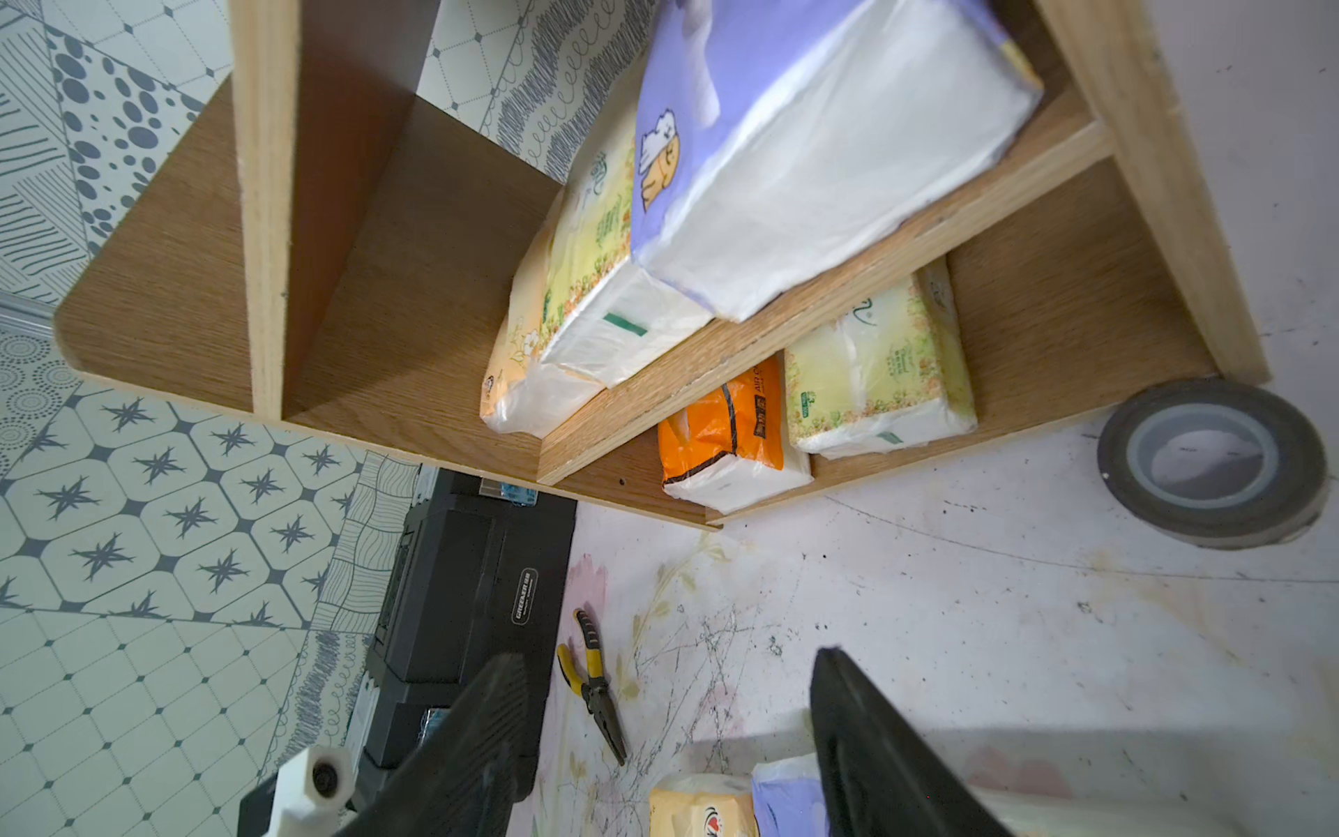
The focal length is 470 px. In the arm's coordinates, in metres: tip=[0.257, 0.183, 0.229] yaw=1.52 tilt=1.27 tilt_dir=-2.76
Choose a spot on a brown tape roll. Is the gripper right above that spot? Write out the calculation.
Brown tape roll: at (1214, 464)
Where the gripper would land: (1075, 715)
Error right in the picture ≈ 0.080 m
Error up in the picture ≈ 0.078 m
Picture right, in the arm's axes = (cos(yaw), sin(yaw)) = (cos(1.52), sin(1.52)) = (0.051, 0.999)
Picture up, in the arm's axes = (-sin(yaw), cos(yaw)) = (-0.999, 0.051)
Move = error right · picture right + error up · picture up = 0.080 · (0.051, 0.999) + 0.078 · (-0.999, 0.051) = (-0.074, 0.084) m
Goal = tip + move = (0.257, 0.183) + (-0.074, 0.084) = (0.183, 0.267) m
Length of the move = √((-0.074)² + 0.084²) = 0.112 m
Lined up (within 0.02 m)? 0.112 ≥ 0.02, so no
